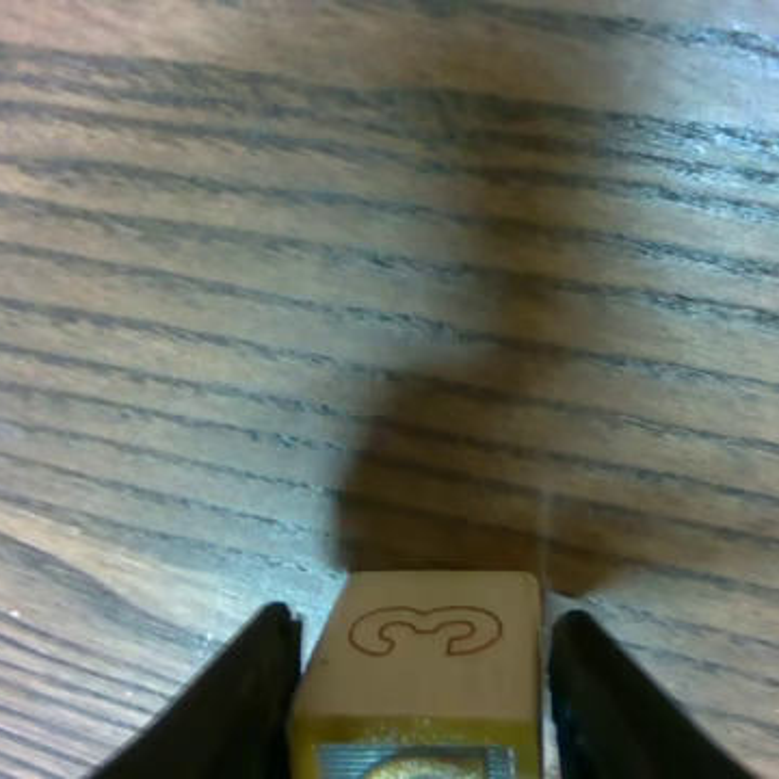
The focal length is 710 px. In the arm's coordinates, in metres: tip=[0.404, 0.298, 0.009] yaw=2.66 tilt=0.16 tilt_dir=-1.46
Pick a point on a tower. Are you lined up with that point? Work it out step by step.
Tower: pixel (418, 652)
Where the gripper would land: (442, 644)
Error right in the image ≈ -0.002 m
Error up in the image ≈ 0.006 m
Image right, in the arm's axes = (cos(yaw), sin(yaw)) = (cos(2.66), sin(2.66)) = (-0.886, 0.463)
Image up, in the arm's axes = (-sin(yaw), cos(yaw)) = (-0.463, -0.886)
Move = error right × image right + error up × image up = -0.002 × (-0.886, 0.463) + 0.006 × (-0.463, -0.886) = (-0.001, -0.006) m
New position = tip + move = (0.404, 0.298) + (-0.001, -0.006) = (0.403, 0.292) m
Length of the move = √((-0.001)² + (-0.006)²) = 0.006 m
Lined up (within 0.02 m)? 0.006 < 0.02, so yes
